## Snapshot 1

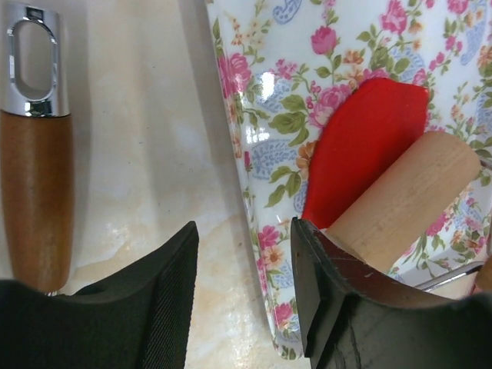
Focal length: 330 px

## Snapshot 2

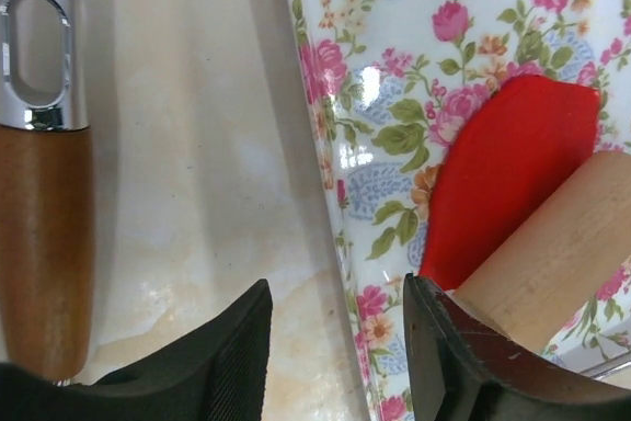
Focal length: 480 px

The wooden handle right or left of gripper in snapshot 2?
left
